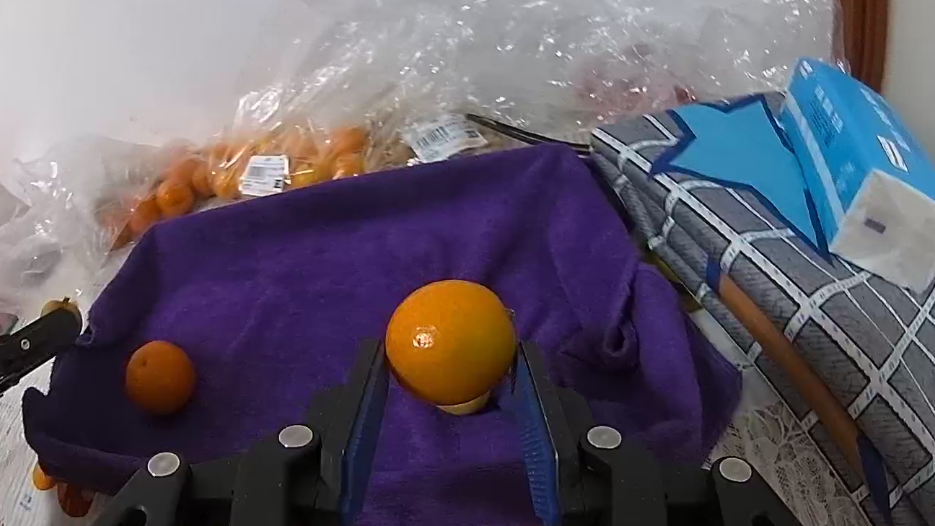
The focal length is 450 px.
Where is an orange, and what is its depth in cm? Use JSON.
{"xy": [451, 341], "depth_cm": 10.5}
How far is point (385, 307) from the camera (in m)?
0.24
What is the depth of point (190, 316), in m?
0.26
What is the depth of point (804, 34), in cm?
31.1
